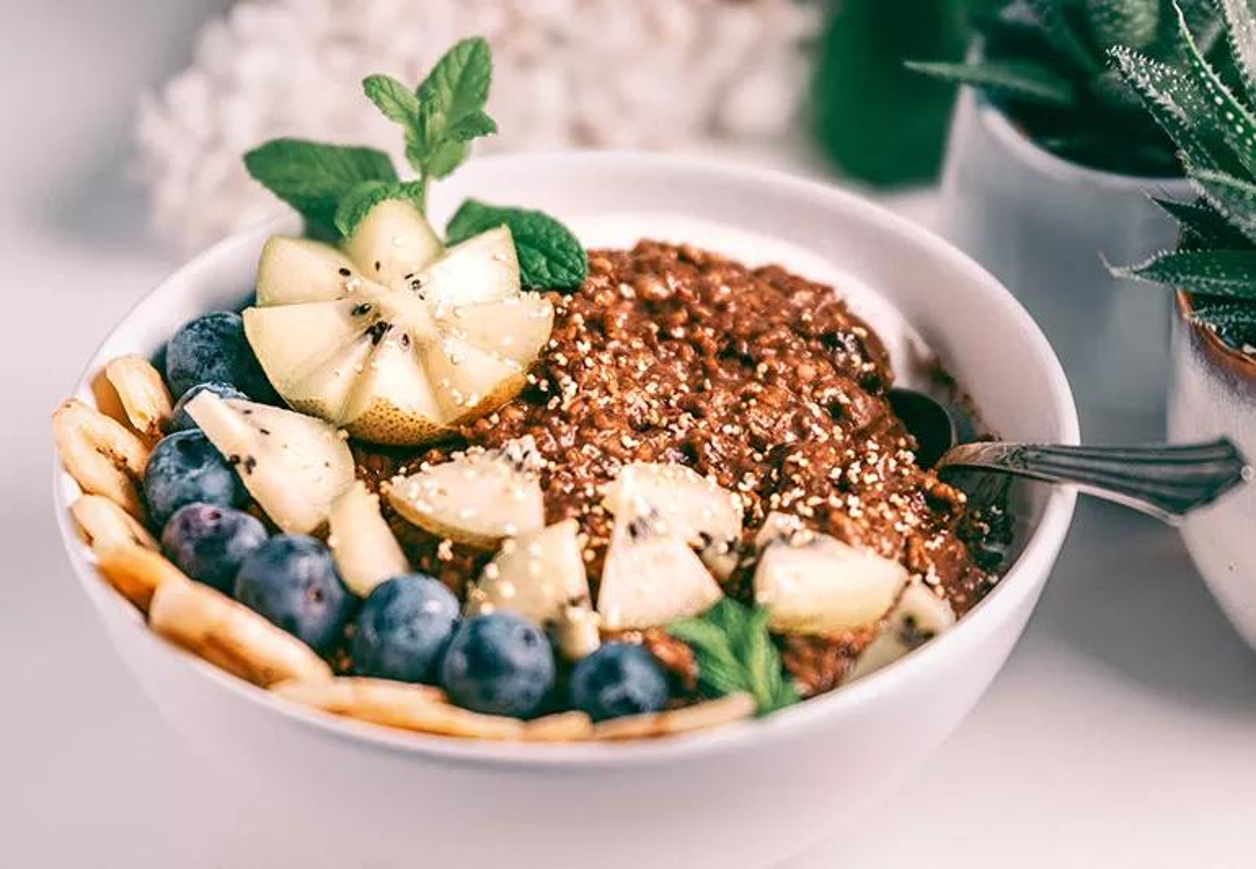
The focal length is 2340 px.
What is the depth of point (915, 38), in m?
0.549
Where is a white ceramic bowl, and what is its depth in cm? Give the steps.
Pixel: (676, 773)
Endpoints: (268, 814), (1026, 325)
Apparent span = √((1026 - 268)² + (814 - 325)²) = 902 px
Actual span ≈ 13.3 cm
Depth = focal length · actual span / apparent span = 2340 · 13.3 / 902 = 34.5 cm
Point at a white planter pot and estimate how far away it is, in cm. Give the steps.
Pixel: (1065, 261)
Endpoints: (964, 88), (1160, 434)
Apparent span = √((1160 - 964)² + (434 - 88)²) = 398 px
Actual span ≈ 7.7 cm
Depth = focal length · actual span / apparent span = 2340 · 7.7 / 398 = 45.3 cm
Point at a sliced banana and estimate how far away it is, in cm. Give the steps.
Pixel: (230, 635)
Endpoints: (152, 599), (330, 677)
Apparent span = √((330 - 152)² + (677 - 599)²) = 194 px
Actual span ≈ 2.8 cm
Depth = focal length · actual span / apparent span = 2340 · 2.8 / 194 = 33.8 cm
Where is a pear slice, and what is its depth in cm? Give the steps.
Pixel: (279, 457)
Endpoints: (196, 397), (333, 499)
Apparent span = √((333 - 196)² + (499 - 397)²) = 171 px
Actual span ≈ 2.8 cm
Depth = focal length · actual span / apparent span = 2340 · 2.8 / 171 = 38.3 cm
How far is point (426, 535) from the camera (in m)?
0.374
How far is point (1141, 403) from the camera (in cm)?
45.4
